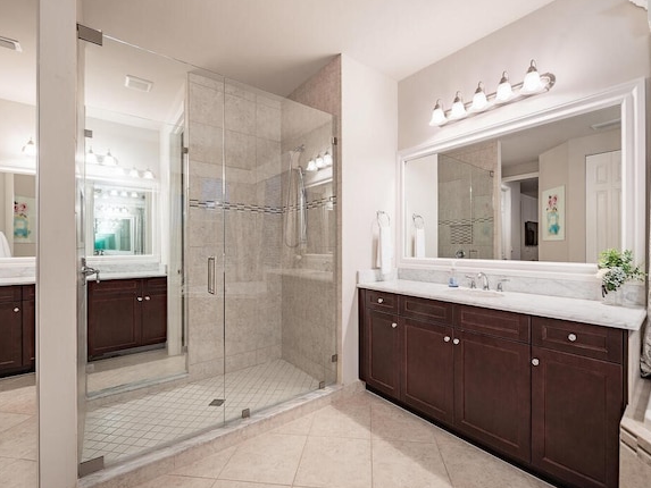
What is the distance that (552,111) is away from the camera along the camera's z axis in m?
2.05

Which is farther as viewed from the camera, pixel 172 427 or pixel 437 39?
pixel 437 39

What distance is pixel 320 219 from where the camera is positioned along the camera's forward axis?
2.73 m

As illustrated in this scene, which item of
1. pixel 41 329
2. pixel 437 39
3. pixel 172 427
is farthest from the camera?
pixel 437 39

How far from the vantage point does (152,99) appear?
2.61m

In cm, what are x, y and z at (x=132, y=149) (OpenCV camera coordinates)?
(-135, -67, 238)

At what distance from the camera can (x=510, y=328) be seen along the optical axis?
1.74 m

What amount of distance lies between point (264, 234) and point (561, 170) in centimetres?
210

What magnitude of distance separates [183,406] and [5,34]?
2.88 metres

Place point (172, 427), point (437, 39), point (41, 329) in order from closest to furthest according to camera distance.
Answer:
point (41, 329) < point (172, 427) < point (437, 39)

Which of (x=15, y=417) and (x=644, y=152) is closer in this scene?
(x=644, y=152)

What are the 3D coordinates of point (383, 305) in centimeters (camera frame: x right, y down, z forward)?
(45, 48, 252)

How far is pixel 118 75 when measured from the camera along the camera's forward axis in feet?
7.21

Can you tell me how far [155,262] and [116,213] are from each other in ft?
1.43

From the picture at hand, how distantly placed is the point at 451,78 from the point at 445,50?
0.70 feet

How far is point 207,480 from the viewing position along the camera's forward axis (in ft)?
5.62

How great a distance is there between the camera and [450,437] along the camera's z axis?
2038 millimetres

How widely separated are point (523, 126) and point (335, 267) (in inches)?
66.5

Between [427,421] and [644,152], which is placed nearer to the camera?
[644,152]

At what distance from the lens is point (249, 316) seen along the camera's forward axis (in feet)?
8.57

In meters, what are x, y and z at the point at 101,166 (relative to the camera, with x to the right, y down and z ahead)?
(-1.43, -0.50, 2.18)

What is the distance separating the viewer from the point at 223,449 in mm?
1970

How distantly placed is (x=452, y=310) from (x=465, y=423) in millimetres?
682
